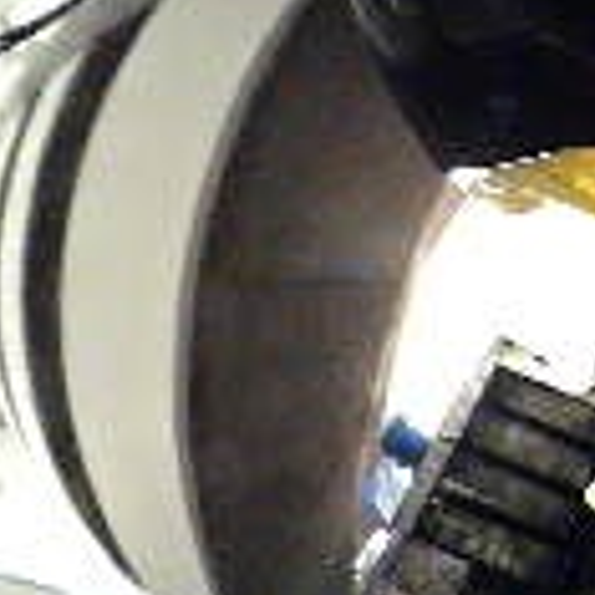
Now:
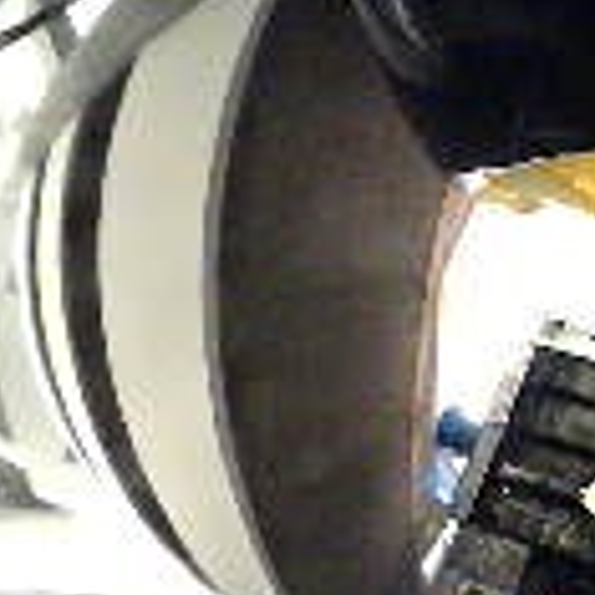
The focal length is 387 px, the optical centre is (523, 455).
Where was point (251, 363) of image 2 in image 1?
[216, 360]
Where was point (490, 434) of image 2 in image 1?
[441, 447]
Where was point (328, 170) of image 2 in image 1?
[328, 155]
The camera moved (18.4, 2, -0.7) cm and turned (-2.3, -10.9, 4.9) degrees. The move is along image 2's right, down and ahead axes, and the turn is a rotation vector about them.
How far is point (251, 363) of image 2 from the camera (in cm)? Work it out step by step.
Same point in image 1: (216, 360)
Lens distortion: too large to triangulate
Estimated depth ~ 143.3 cm
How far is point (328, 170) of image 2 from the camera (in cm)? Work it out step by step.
Same point in image 1: (328, 155)
Lens distortion: too large to triangulate
Estimated depth ~ 131.7 cm
